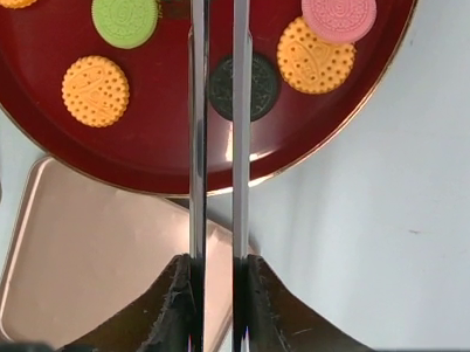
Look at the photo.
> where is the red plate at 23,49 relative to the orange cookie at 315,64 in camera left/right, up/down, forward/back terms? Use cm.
19.8 left / 2.4 up / 4.0 forward
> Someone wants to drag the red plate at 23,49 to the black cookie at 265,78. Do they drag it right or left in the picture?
right
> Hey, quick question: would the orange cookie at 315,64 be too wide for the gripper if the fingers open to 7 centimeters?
no
